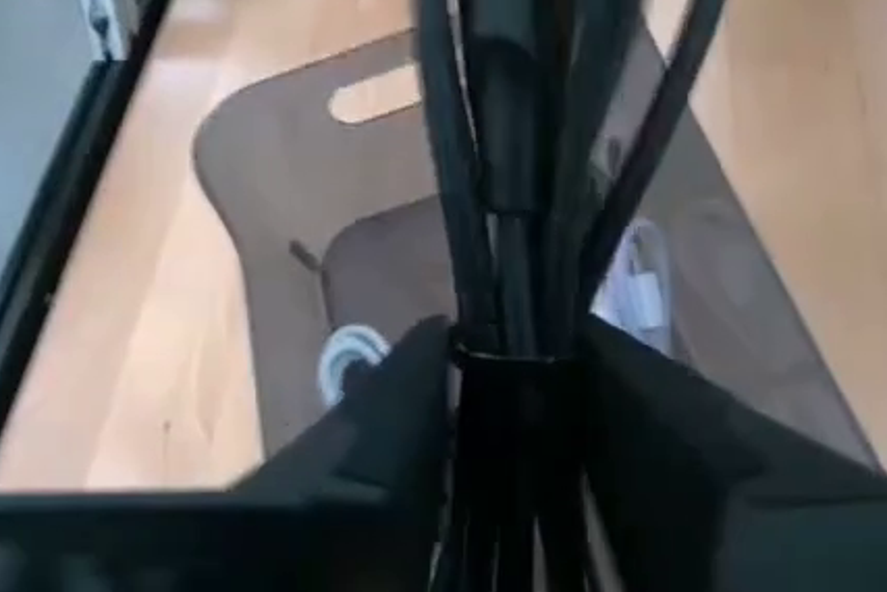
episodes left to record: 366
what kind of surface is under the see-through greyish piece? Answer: it's on a light wood-look surface.
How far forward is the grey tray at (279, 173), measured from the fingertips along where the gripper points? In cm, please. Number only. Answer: 13
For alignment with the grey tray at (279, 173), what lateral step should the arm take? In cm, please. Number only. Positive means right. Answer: -7
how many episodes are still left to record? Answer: 366 episodes
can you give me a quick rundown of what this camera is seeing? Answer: the camera looks down past a dark gripper and a bunch of black cables that block the middle of the view. behind them there's a see-through greyish piece with a slot-shaped cutout, along with a couple of whitish items. a dark straight edge runs down the left side.
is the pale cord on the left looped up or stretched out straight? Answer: it's looped up in a coil.
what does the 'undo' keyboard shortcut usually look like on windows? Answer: ctrl+z
